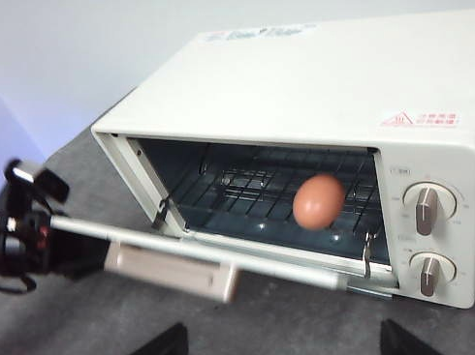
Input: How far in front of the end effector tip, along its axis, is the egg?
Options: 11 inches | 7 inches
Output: 11 inches
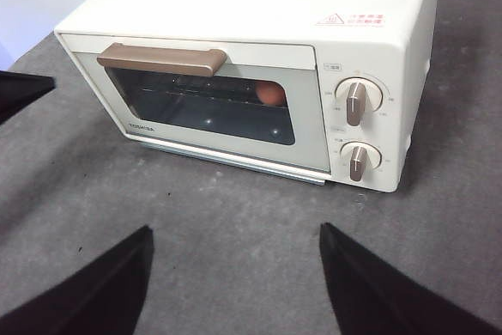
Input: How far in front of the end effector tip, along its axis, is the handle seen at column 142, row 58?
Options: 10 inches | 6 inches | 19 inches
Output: 10 inches
